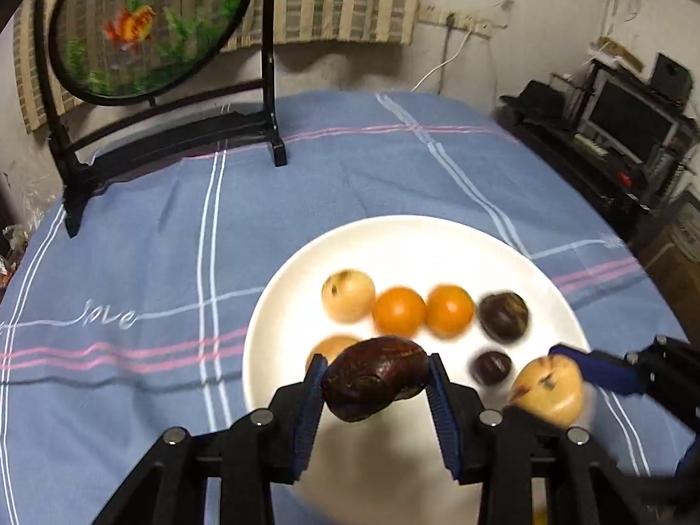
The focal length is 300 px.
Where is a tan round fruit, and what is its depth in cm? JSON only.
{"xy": [349, 290], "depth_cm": 20.3}
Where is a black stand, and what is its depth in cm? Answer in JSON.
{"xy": [240, 129], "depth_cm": 36.1}
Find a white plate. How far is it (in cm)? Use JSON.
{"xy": [376, 475], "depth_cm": 15.9}
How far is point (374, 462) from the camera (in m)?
0.165
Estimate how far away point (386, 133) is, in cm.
42.0
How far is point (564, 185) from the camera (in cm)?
41.2
